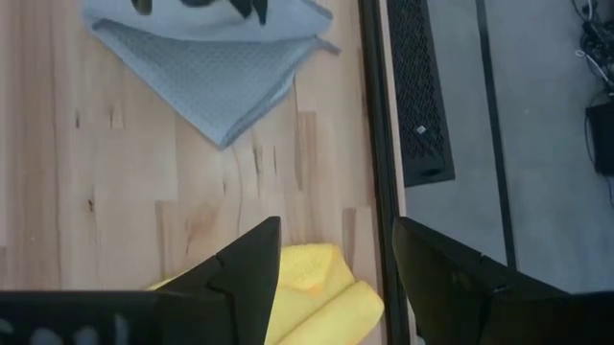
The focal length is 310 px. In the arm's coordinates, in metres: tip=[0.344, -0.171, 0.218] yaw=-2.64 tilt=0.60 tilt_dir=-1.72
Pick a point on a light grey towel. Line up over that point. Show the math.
Light grey towel: at (218, 62)
Where the gripper would land: (233, 214)
Offset right in the picture ~ -0.020 m
Offset up in the picture ~ 0.159 m
Picture right, in the arm's axes = (cos(yaw), sin(yaw)) = (cos(-2.64), sin(-2.64)) = (-0.877, -0.481)
Picture up, in the arm's axes = (-sin(yaw), cos(yaw)) = (0.481, -0.877)
Move = offset right * picture right + offset up * picture up = -0.020 * (-0.877, -0.481) + 0.159 * (0.481, -0.877) = (0.094, -0.130) m
Target = tip + move = (0.344, -0.171) + (0.094, -0.130) = (0.438, -0.301) m
Distance to move = sqrt(0.094**2 + (-0.130)**2) = 0.160 m
Lined up to begin with (within 0.02 m)? 0.160 >= 0.02, so no
